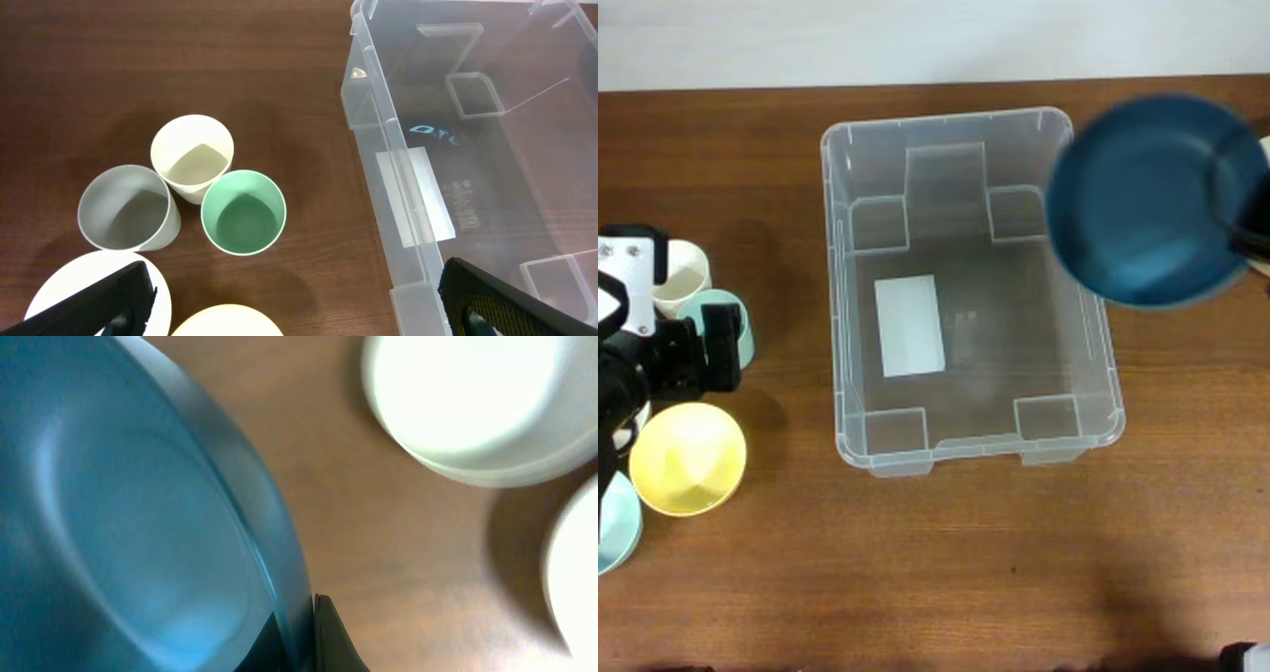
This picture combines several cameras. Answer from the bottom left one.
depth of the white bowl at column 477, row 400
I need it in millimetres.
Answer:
302 mm
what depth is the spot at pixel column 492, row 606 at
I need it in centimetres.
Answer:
28.5 cm
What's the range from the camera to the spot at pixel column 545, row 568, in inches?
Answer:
10.9 in
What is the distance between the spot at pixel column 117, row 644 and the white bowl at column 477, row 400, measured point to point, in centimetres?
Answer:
36.6 cm
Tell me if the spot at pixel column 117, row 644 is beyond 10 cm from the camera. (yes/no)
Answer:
yes
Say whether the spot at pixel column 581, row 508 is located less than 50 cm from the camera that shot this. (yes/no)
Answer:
yes
